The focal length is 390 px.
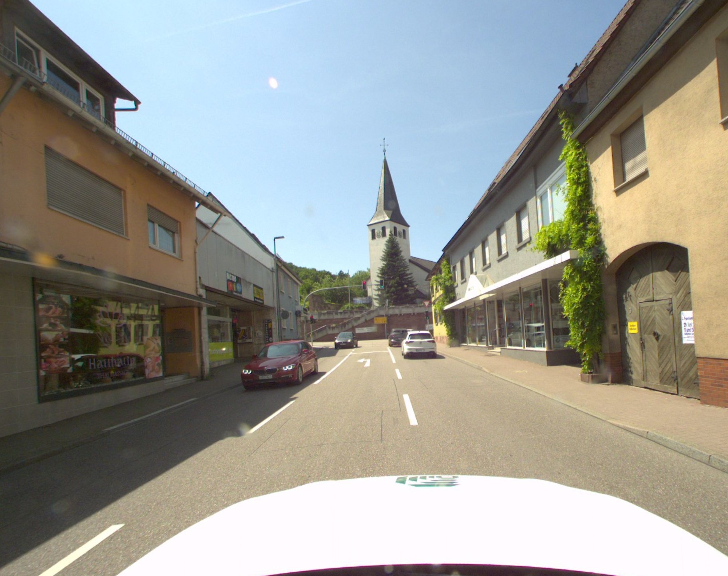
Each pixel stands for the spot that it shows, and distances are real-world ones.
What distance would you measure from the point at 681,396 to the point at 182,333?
1532 centimetres

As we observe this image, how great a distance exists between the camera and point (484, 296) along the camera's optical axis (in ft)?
61.8

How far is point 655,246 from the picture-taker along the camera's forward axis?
7120 millimetres

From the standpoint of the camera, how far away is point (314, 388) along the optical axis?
11365mm

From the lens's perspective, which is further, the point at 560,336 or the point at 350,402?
the point at 560,336

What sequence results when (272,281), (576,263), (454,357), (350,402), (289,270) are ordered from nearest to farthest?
(350,402) → (576,263) → (454,357) → (272,281) → (289,270)

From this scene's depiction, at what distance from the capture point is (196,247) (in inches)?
624

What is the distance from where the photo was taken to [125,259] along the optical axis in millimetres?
11769

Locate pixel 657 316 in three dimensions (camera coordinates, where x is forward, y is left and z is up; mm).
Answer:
(7066, -5967, -557)

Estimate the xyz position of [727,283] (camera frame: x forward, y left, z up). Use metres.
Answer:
(5.16, -5.53, 0.09)

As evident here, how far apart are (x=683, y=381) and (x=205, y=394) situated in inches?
477

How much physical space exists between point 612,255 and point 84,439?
1104 centimetres

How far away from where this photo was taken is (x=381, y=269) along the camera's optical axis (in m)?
71.2

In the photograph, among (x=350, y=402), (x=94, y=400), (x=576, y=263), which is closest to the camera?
(x=350, y=402)

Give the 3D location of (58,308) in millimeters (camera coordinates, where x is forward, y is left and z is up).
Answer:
(9201, 6283, -501)

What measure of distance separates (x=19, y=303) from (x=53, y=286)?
62.2 inches

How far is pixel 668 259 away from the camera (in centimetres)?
680

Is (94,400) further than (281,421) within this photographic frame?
Yes

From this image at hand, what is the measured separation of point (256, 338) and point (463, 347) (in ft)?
45.8

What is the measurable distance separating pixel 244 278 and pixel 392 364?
9.45 m

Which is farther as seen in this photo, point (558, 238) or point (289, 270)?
point (289, 270)

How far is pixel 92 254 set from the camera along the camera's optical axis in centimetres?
1054

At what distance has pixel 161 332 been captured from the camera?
1521 cm
